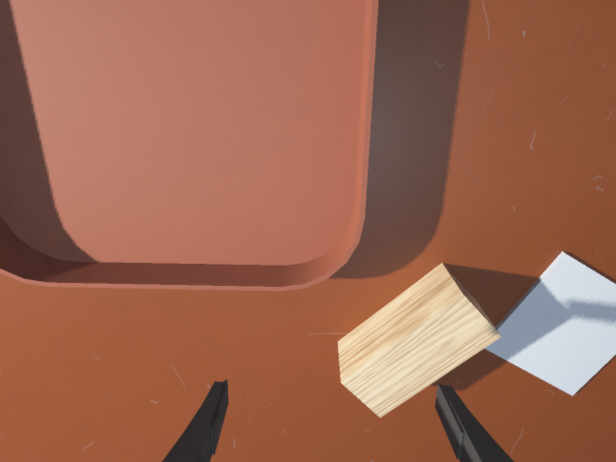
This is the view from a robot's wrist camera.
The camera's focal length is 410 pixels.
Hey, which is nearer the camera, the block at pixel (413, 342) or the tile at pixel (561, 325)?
the block

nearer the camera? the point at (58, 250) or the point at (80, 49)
the point at (80, 49)

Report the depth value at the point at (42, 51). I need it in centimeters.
around 19.3 centimetres

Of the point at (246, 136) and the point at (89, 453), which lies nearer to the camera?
the point at (246, 136)

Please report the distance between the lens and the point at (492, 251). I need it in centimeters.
around 22.8 centimetres

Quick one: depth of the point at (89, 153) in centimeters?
around 21.0 centimetres

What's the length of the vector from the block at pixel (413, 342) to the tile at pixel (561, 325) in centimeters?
around 10.2 centimetres

